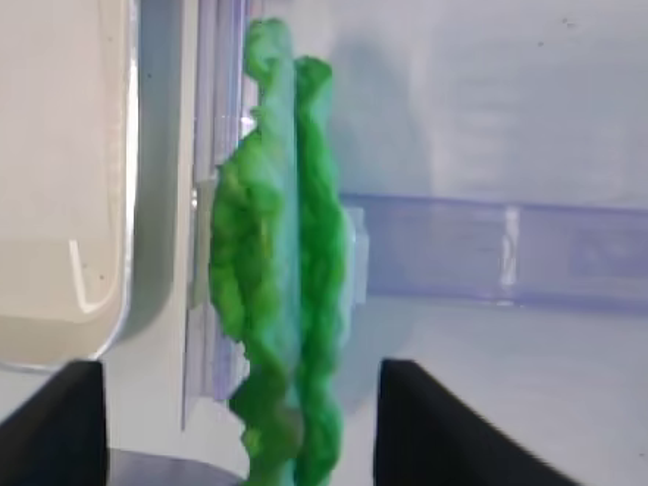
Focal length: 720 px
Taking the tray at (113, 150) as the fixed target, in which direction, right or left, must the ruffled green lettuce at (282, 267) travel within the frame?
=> Left.
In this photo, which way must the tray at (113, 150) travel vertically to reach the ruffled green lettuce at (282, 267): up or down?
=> Down.
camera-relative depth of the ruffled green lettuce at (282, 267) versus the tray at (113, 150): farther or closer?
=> Closer.
